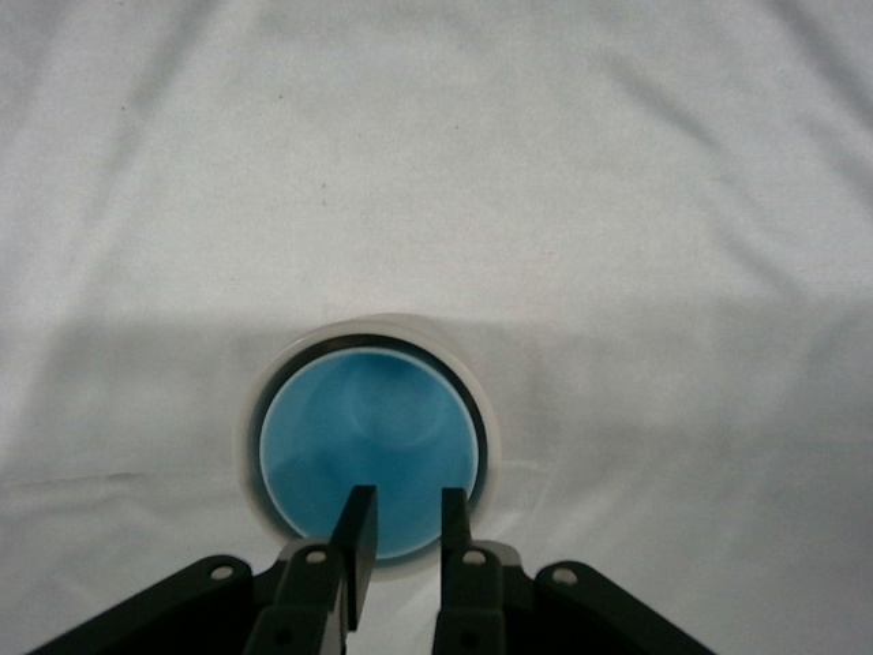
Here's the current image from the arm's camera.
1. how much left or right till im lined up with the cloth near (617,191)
Roughly 0.095 meters to the right.
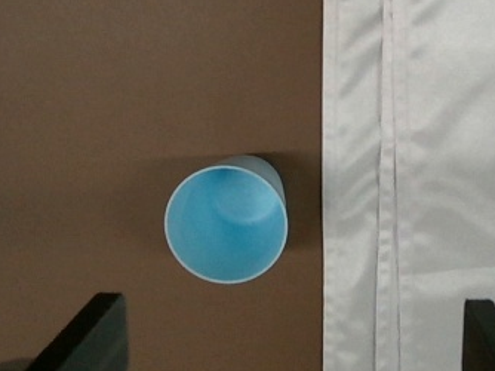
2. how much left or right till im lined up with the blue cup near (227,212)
Roughly 0.070 meters to the left.
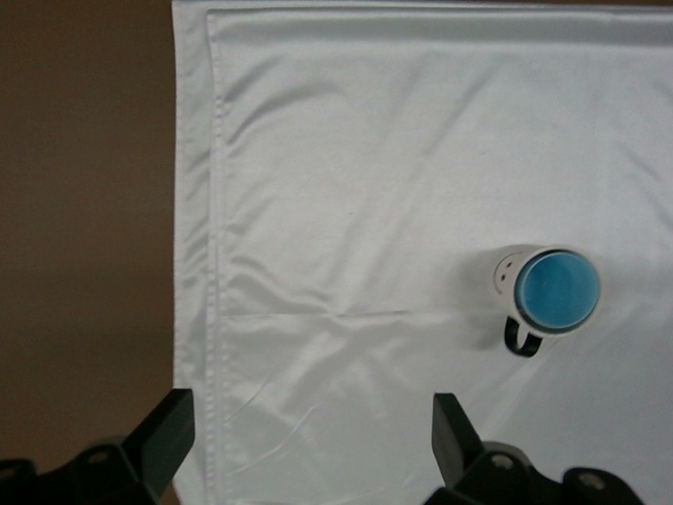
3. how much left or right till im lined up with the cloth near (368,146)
Roughly 0.044 meters to the right.
